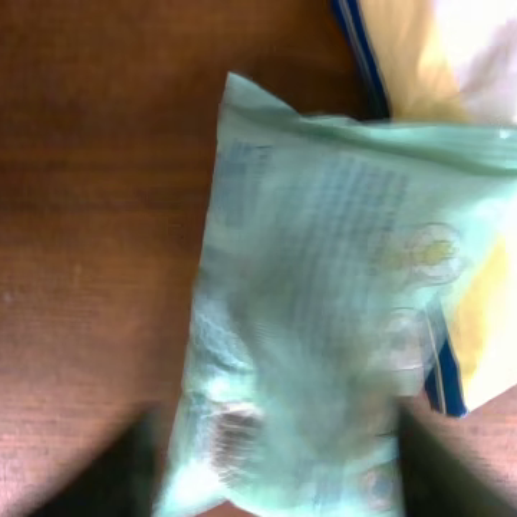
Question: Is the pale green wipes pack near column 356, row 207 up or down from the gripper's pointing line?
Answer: Shift up.

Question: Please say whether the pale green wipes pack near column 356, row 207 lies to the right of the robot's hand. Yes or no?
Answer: Yes

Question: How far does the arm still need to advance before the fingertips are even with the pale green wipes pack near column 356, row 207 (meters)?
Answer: 0.035 m or so.

